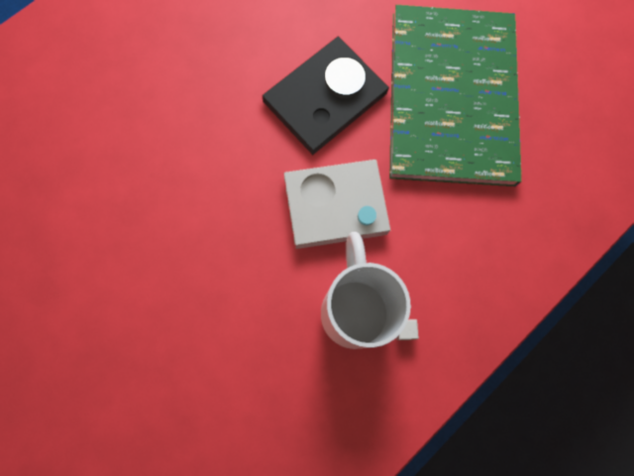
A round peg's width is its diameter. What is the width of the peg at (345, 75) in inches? Roughly 1.6 inches
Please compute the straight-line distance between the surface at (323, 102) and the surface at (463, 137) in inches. Roughly 6.0 inches
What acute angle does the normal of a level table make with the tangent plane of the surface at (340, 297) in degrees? Roughly 90°
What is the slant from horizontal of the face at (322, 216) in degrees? Roughly 0°
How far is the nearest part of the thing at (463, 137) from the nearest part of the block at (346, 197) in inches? Roughly 0.6 inches
